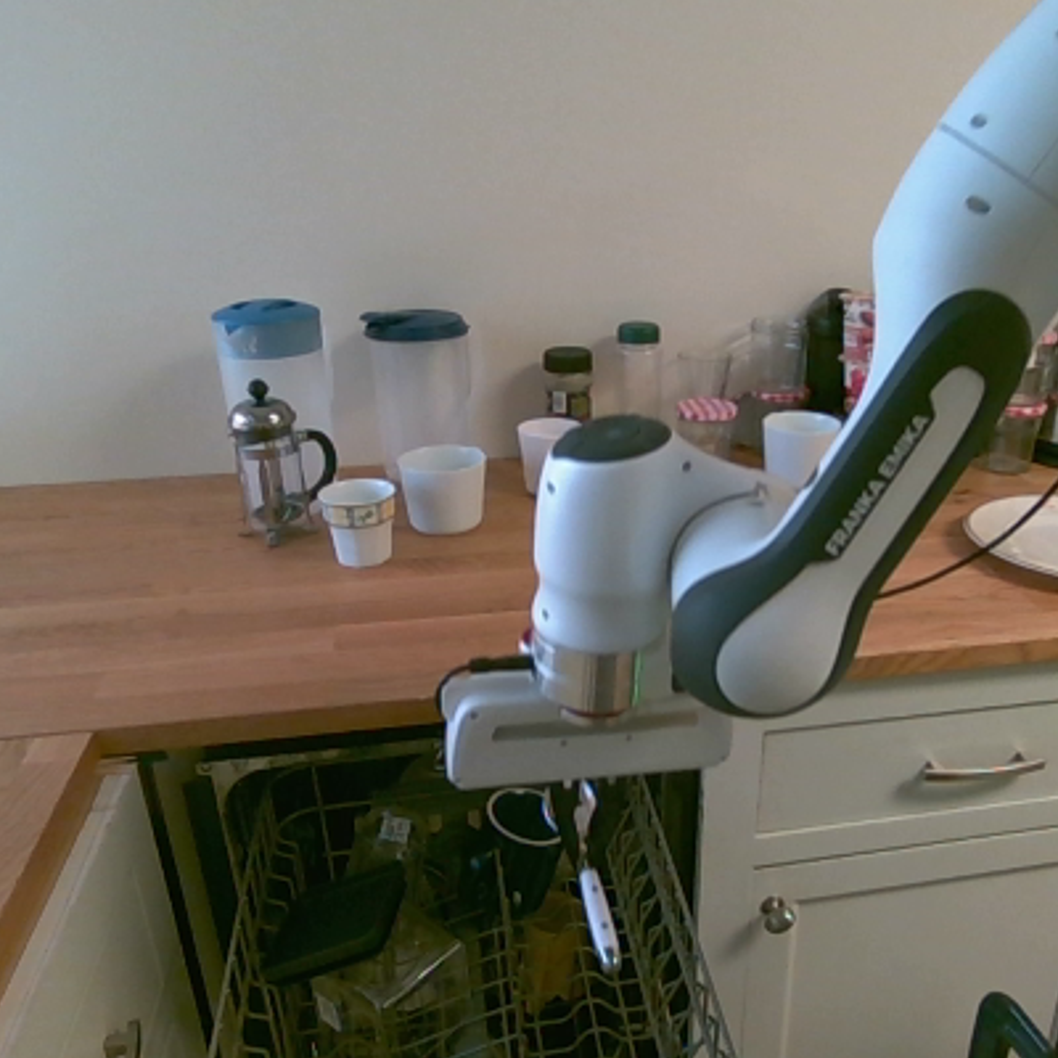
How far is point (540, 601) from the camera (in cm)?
67.3
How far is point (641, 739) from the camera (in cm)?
73.6
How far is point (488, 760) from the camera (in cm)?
72.0
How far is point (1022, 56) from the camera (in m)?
0.510
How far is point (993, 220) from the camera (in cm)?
52.0
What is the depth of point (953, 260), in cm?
52.4
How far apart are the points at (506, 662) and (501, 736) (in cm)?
5.3
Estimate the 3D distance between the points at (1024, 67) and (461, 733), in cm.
49.6
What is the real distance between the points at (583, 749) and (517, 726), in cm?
5.1
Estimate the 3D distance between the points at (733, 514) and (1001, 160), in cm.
23.1
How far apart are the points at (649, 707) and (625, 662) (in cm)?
5.6
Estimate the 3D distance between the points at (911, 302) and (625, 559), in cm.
21.3
